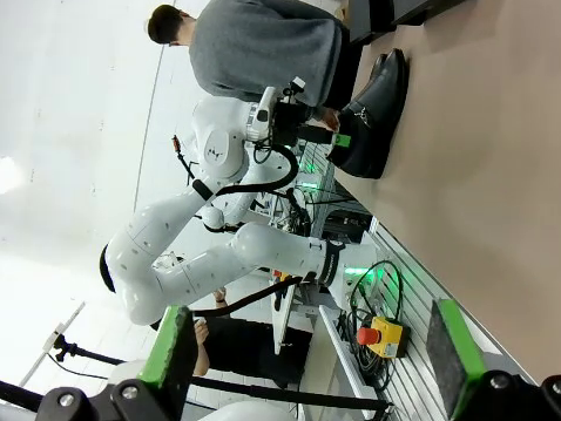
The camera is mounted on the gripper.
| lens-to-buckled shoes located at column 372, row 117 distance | 0.80 meters |
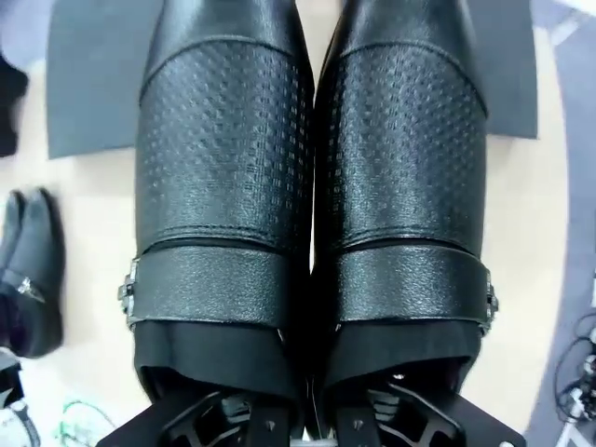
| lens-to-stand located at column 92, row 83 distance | 0.34 meters |
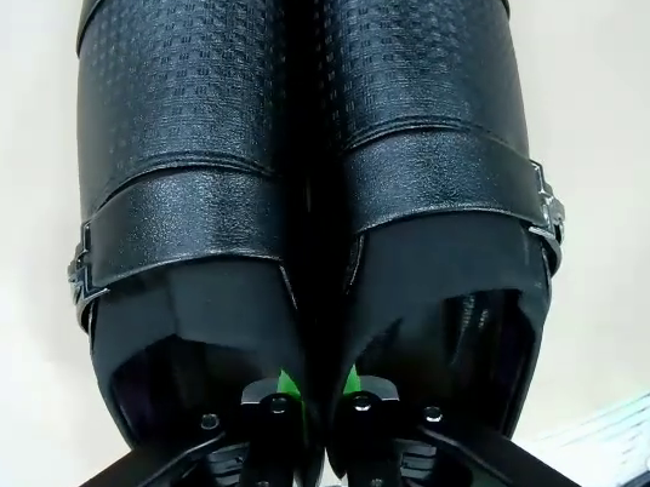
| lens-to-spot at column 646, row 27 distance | 0.19 meters |
